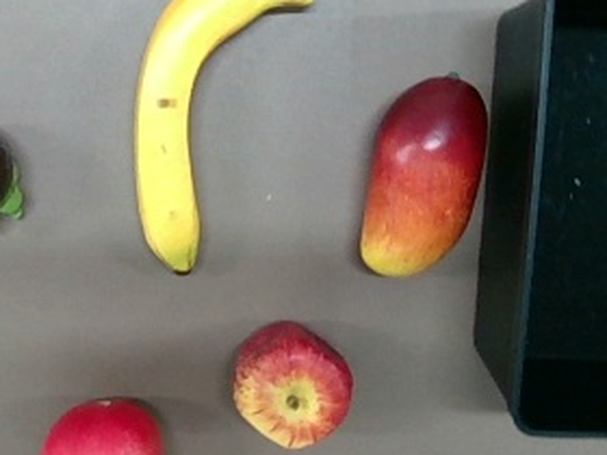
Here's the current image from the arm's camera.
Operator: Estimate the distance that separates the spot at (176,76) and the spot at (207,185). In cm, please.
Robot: Around 7.9 cm.
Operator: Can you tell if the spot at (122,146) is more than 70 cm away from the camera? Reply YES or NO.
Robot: NO.
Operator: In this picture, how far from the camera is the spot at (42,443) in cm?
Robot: Around 54.3 cm.
